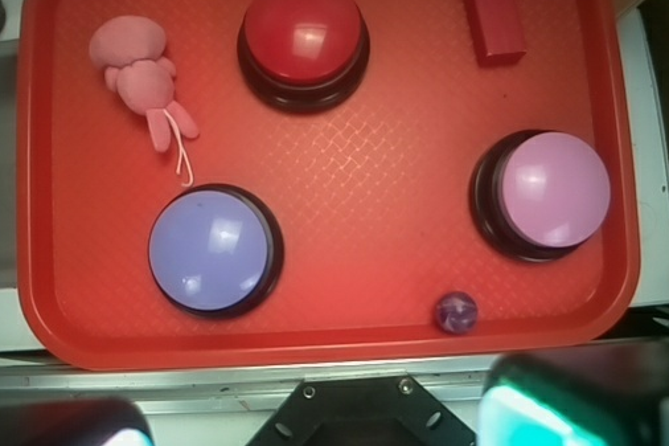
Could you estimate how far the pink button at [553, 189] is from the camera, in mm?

261 millimetres

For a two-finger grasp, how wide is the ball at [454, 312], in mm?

27 millimetres

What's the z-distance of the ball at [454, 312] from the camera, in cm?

27 centimetres

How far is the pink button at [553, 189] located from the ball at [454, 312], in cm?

10 centimetres

